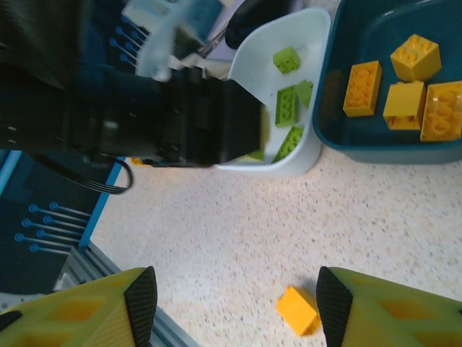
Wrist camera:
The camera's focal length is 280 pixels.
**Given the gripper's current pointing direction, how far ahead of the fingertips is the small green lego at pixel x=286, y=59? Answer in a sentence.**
The approach depth from the fingertips to the small green lego at pixel x=286, y=59 is about 15.9 inches.

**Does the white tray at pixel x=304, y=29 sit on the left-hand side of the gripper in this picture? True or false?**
false

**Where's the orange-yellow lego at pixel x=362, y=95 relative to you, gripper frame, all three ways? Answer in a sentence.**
My fingers reach the orange-yellow lego at pixel x=362, y=95 once I move 6.1 inches right, 0.4 inches up and 11.0 inches forward.

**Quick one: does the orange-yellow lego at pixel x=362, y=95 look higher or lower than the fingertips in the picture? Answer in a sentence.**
The orange-yellow lego at pixel x=362, y=95 is higher in the picture.

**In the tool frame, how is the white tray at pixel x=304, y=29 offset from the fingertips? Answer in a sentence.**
In the end effector's own frame, reaching the white tray at pixel x=304, y=29 takes a move of 4.1 inches right, 3.3 inches up and 15.9 inches forward.

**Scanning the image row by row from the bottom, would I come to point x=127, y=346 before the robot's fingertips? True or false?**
True.

